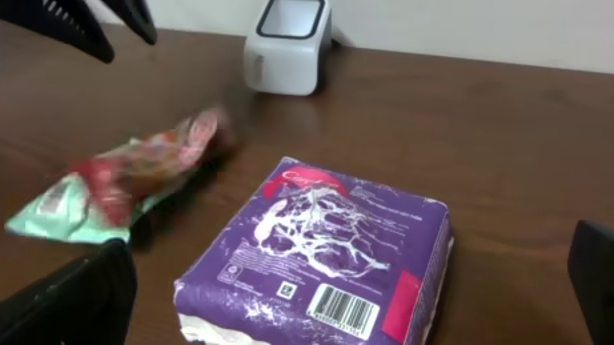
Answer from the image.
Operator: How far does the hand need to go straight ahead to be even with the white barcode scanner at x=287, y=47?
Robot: 379 mm
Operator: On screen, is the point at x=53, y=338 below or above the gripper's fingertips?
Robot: below
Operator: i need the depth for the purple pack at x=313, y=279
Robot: 219 mm
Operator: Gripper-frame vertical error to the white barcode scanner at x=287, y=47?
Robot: 59 mm down
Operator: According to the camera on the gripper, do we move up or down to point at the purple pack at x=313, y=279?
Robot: down
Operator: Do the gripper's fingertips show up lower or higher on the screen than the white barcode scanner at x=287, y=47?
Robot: lower
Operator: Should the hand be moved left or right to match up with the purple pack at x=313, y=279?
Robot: left
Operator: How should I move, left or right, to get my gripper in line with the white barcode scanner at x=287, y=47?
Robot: left
